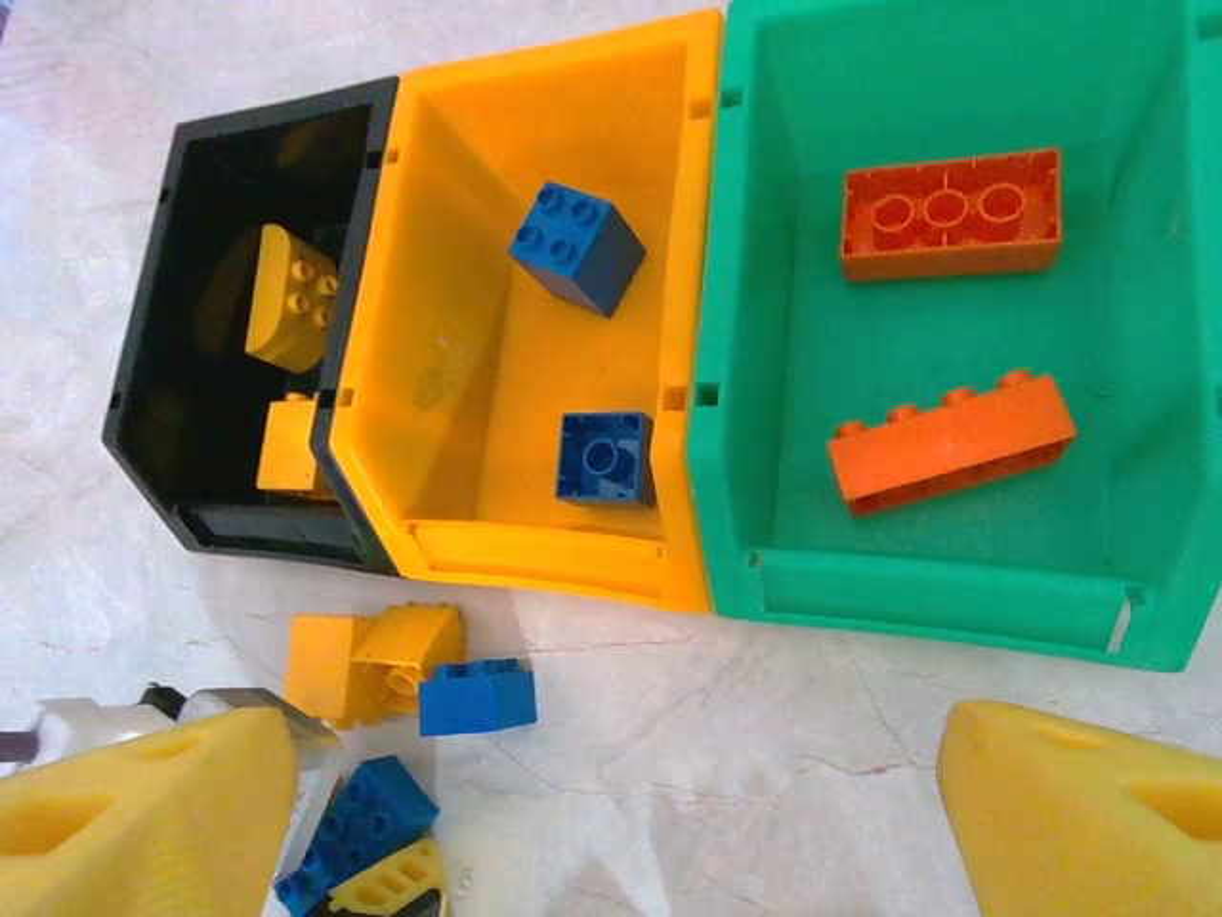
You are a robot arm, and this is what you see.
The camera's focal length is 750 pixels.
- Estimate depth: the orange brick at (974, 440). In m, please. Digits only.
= 0.211
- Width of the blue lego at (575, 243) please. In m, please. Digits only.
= 0.047
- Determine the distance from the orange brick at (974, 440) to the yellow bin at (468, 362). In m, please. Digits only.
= 0.184
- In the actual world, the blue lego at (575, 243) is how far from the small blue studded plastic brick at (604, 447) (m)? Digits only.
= 0.075
